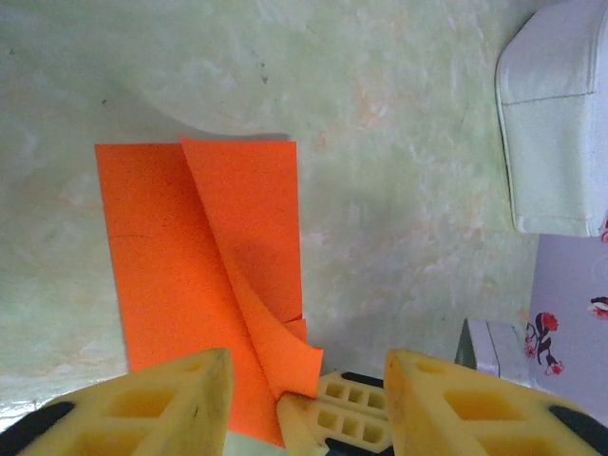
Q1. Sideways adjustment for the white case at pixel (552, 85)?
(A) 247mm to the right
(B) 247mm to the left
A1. (A) 247mm to the right

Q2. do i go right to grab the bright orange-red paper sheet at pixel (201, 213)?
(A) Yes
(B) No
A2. (B) No

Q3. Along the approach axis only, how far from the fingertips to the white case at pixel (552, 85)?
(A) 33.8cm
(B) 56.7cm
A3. (A) 33.8cm

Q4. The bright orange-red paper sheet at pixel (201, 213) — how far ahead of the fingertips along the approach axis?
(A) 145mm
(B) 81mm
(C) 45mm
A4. (B) 81mm

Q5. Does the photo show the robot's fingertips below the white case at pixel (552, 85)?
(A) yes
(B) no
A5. (A) yes

